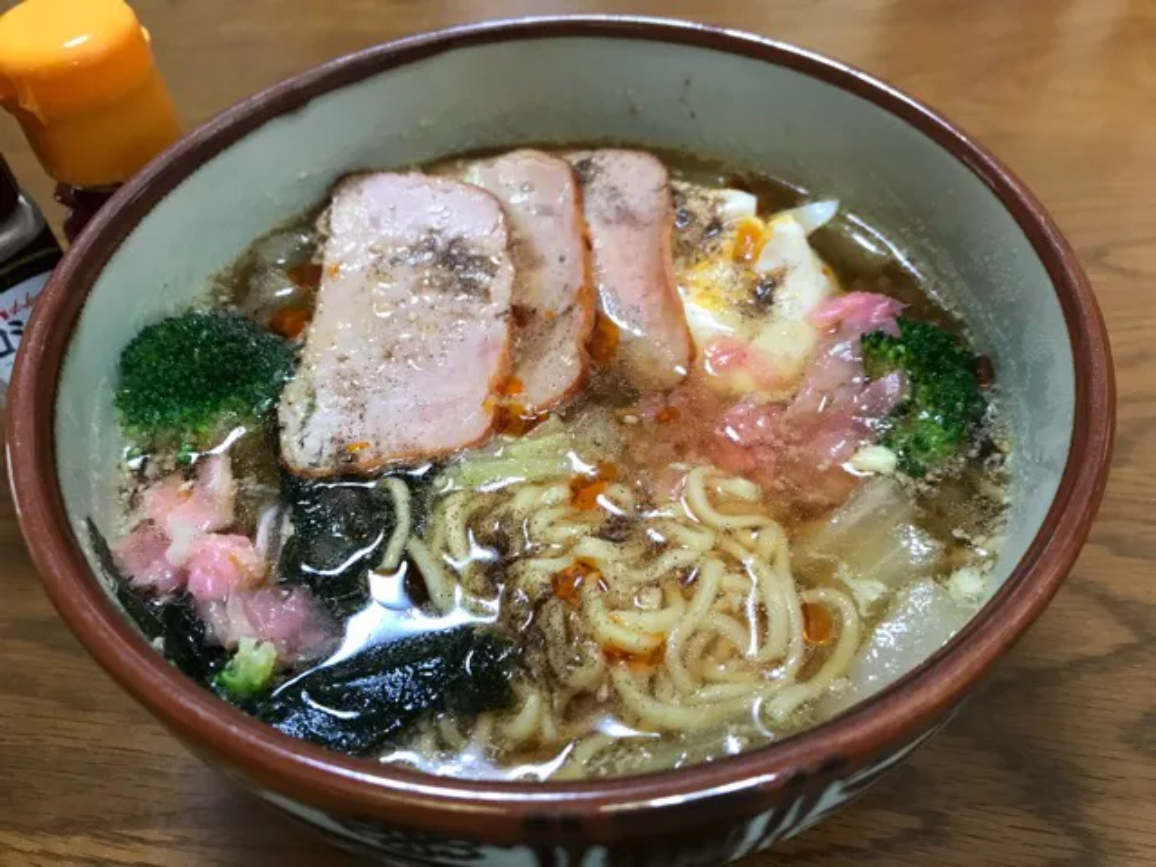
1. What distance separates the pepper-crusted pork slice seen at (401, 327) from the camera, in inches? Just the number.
12.3
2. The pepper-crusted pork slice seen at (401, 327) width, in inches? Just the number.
1.4
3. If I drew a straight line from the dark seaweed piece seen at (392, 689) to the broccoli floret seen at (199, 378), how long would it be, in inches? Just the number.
2.9
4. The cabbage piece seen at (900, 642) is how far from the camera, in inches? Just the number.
10.7
